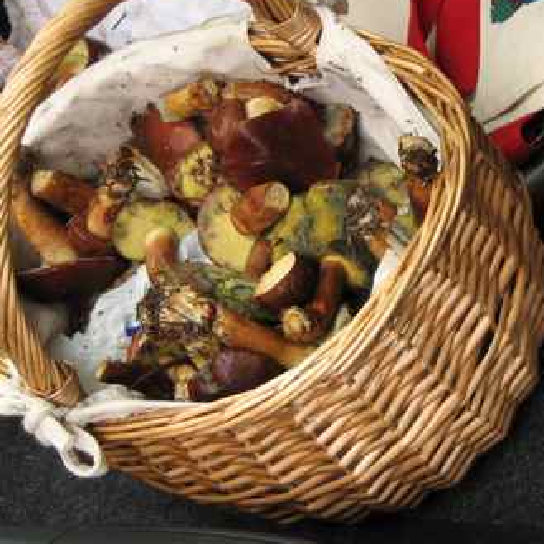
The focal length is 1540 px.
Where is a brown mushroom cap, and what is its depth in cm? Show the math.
Pixel: (70, 278)
Edges: (20, 288), (126, 267)
Apparent span = √((126 − 20)² + (288 − 267)²) = 108 px
True span ≈ 8.6 cm
Distance = focal length × true span ÷ apparent span = 1540 × 8.6 ÷ 108 = 122.6 cm
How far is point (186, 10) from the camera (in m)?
1.519
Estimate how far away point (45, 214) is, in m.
1.261
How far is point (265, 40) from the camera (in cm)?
119.8
